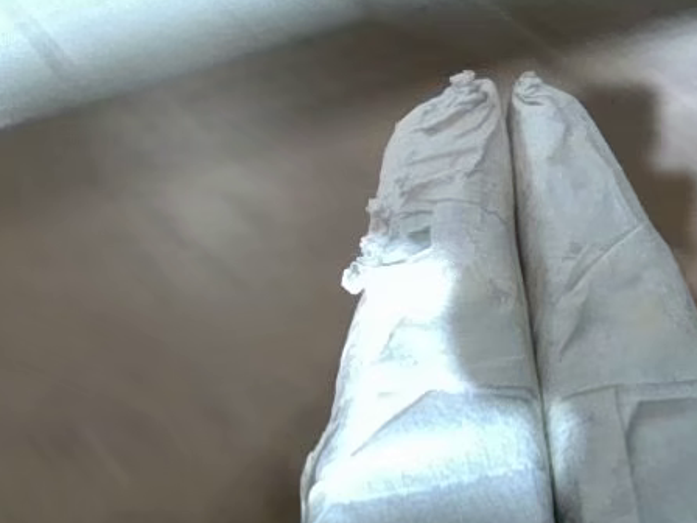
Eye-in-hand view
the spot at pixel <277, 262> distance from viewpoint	858mm.
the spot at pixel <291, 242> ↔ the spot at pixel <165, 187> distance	123mm.
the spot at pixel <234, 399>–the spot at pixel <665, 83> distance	455mm.
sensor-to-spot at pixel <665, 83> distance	726mm.
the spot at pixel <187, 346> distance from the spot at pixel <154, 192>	139mm.
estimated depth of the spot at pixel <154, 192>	879mm.
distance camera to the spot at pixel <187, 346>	903mm.
